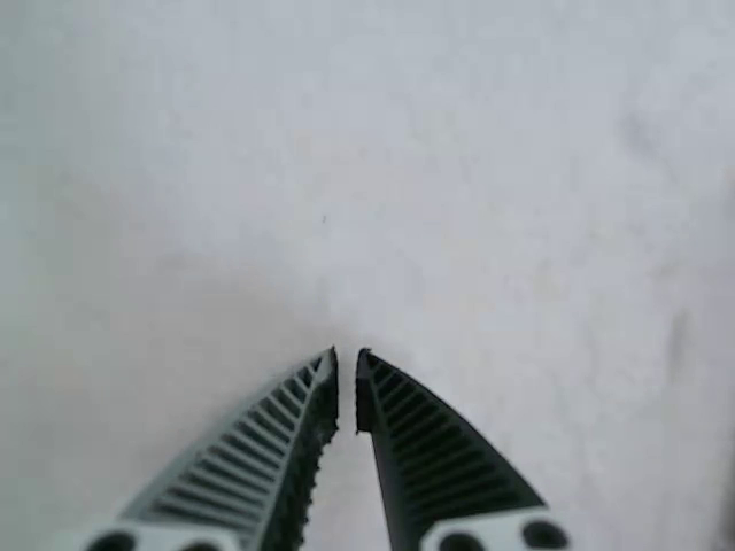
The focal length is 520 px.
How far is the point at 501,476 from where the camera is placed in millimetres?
90

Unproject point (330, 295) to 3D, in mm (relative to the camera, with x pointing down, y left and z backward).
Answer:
(7, 6, -128)

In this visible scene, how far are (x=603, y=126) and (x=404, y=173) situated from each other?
4.7 cm

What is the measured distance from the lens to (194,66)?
0.121m

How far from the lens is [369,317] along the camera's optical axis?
0.421 feet

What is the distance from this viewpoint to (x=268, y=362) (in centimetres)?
12.9

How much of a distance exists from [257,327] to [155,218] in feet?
0.117

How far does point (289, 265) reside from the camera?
126 millimetres

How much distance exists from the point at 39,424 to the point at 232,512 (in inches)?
2.99

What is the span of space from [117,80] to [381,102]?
61mm

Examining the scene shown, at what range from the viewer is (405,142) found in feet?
0.403

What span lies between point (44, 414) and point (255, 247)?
0.068 metres

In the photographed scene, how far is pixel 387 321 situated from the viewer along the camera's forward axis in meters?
0.128

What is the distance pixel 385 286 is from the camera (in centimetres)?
12.7

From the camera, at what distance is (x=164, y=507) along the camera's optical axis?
3.34 inches

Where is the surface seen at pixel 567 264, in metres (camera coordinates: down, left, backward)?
(-0.001, -0.051, -0.125)

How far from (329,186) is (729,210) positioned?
0.095m

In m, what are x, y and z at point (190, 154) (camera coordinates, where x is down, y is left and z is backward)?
(-0.027, 0.039, -0.123)
